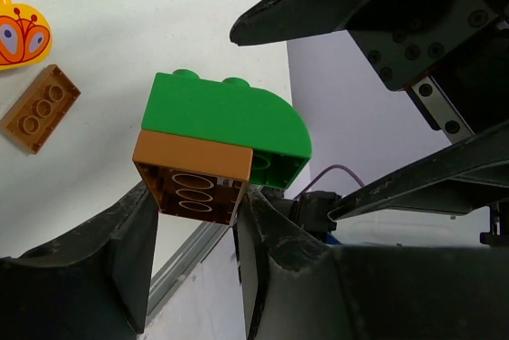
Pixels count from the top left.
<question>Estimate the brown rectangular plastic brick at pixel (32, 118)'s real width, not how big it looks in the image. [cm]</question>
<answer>About 3.3 centimeters.</answer>
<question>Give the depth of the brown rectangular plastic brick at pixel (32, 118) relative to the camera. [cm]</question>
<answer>About 26.2 centimeters.</answer>
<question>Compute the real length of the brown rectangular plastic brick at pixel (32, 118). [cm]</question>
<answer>About 6.4 centimeters.</answer>
